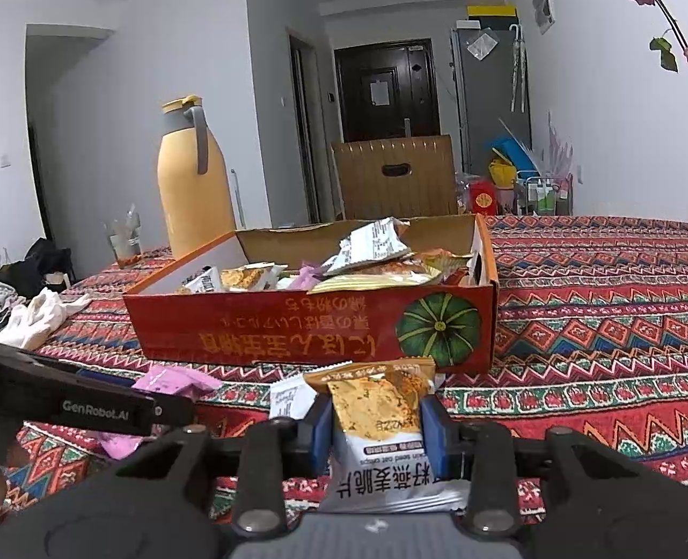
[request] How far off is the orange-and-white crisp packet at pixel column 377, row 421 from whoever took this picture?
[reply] 12 centimeters.
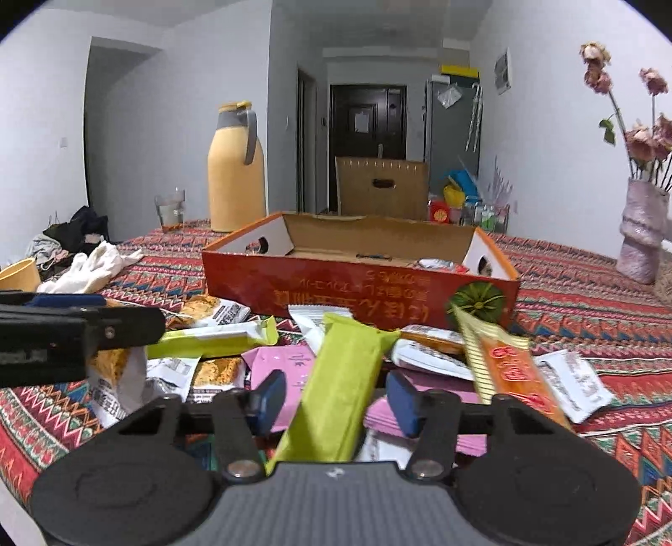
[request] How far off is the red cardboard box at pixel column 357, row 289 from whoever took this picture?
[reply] 29 centimeters.
